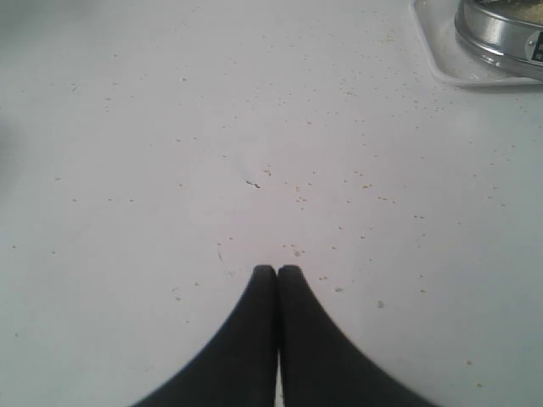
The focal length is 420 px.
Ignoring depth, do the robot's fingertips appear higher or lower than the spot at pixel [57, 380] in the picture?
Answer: Higher
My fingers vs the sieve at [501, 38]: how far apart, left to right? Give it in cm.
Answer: Right by 20.0 cm
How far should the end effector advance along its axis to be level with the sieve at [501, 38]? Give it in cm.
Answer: Approximately 29.0 cm
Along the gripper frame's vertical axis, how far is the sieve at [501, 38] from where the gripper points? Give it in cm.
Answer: Up by 6.2 cm
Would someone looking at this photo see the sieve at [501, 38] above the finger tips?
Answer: Yes
